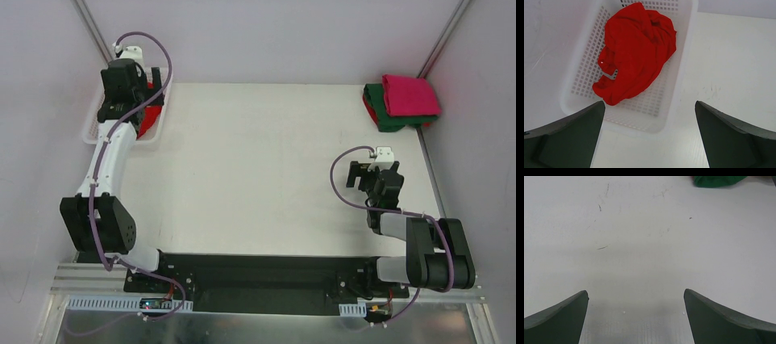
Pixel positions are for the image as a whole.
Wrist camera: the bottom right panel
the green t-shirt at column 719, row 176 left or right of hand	Right.
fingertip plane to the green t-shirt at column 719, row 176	202 millimeters.
